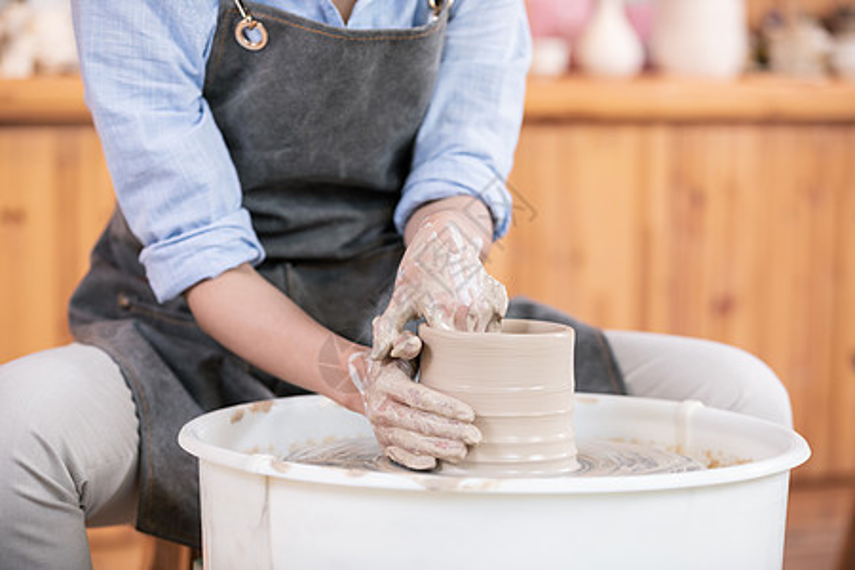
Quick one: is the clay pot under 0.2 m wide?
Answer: yep
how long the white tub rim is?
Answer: 0.52 m
